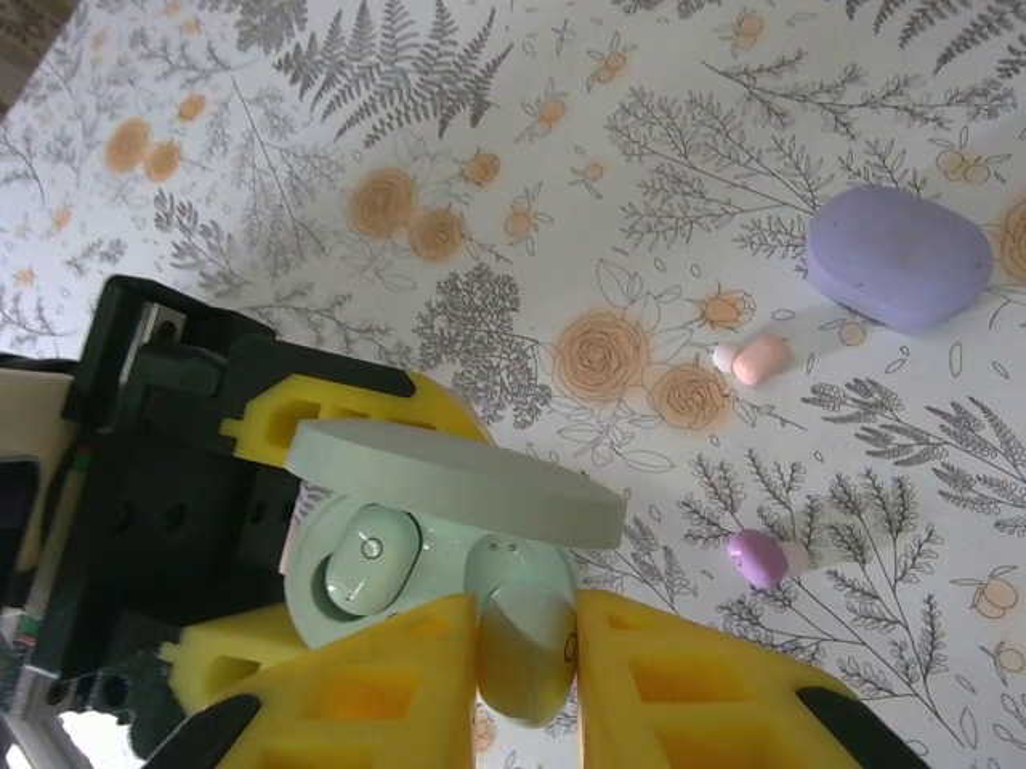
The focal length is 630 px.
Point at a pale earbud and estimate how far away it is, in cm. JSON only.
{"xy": [375, 553], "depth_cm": 11.8}
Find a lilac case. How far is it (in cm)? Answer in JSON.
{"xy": [903, 260], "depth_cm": 21.2}
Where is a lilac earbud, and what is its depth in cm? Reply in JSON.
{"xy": [763, 559], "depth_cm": 21.8}
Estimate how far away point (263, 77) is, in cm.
38.3
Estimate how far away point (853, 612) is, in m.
0.217
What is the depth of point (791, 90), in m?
0.267
